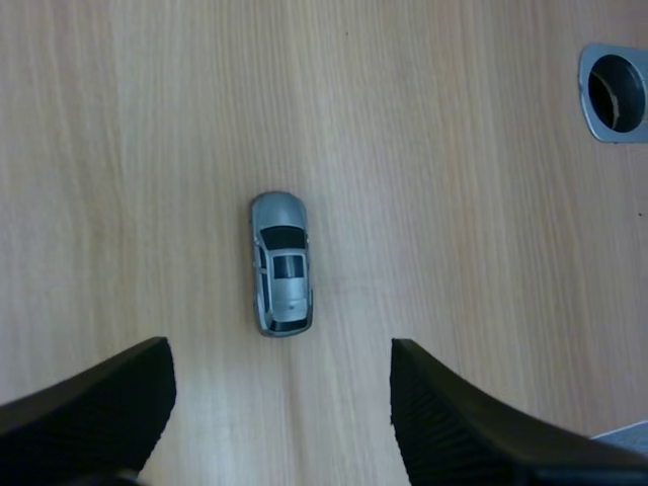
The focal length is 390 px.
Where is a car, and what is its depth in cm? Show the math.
Position in the image: (277, 213)
Edge pixels: (278, 192), (285, 336)
Size in the image = sqrt((285 - 278)^2 + (336 - 192)^2) = 144 px
Physical size: about 6.7 cm
Distance from the camera = focal length * physical size / size in the image = 390 * 6.7 / 144 = 18.1 cm
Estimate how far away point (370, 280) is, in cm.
21.2
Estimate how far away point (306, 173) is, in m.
0.205
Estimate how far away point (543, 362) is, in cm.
24.4
